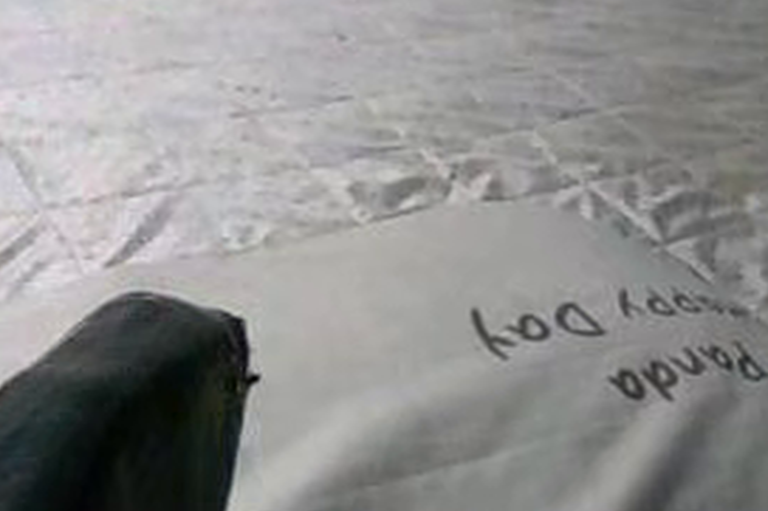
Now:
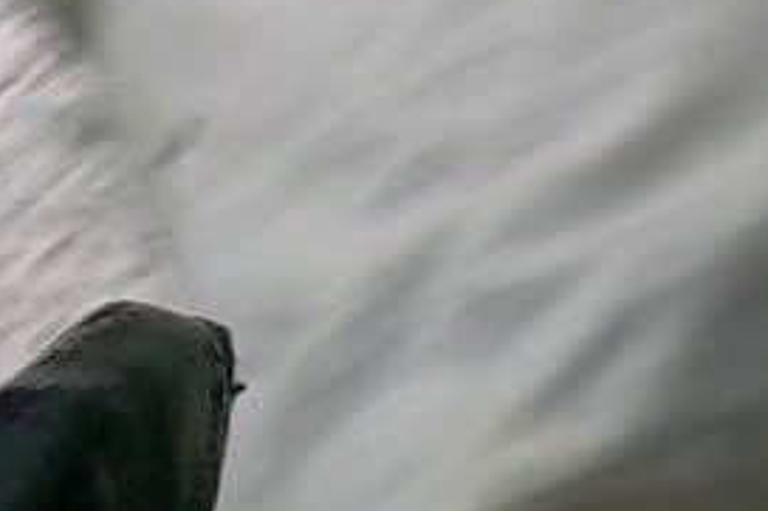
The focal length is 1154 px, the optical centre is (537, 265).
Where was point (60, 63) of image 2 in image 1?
out of view
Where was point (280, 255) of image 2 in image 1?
out of view
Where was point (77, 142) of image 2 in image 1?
out of view
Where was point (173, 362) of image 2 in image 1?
on the gripper
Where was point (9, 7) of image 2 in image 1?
out of view
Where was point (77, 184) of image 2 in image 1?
out of view
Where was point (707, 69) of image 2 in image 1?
out of view
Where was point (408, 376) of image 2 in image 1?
out of view
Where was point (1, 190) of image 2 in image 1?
out of view
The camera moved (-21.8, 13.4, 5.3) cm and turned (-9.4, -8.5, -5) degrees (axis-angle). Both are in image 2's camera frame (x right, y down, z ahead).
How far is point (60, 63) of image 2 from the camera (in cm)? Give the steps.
Same point in image 1: out of view, so can't triangulate
Depth by eye ~ 47.6 cm
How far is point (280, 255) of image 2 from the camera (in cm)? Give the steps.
Same point in image 1: out of view, so can't triangulate
Depth by eye ~ 24.7 cm
